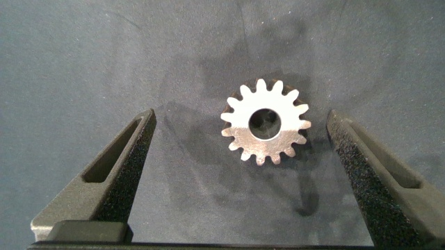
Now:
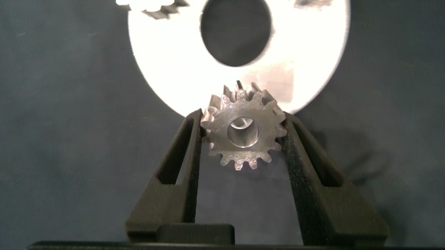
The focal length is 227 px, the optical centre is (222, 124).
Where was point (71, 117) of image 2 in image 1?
[363, 99]
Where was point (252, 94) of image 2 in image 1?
on the gripper
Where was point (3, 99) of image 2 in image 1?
[284, 43]
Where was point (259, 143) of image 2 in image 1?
moved
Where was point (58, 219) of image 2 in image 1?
[255, 216]
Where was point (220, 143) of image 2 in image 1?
moved
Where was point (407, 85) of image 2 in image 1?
out of view
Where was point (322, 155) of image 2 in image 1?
on the gripper
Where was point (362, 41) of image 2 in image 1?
out of view
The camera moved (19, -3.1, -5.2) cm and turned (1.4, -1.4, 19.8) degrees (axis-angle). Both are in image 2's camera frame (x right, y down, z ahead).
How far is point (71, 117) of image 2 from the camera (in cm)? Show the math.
In image 1: (363, 99)
Lens distortion: small
Without the rotation = (363, 99) rotated by (-1.4, 1.4, -19.8) degrees = (354, 57)
Shift in x = 354 − 71 = 283 px
Pixels from centre = 354 − 222 = 132 px
Depth = (focal length × move right − pixels from centre × move ahead) / shift = (227 × 19 − 132 × (-5.2)) / 283 = (4313 − (-686.4)) / 283 = 4999.4 / 283 = 17.7 cm
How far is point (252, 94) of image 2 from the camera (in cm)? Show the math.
In image 1: it moves with the camera, so can't triangulate
Depth ≈ 10.9 cm
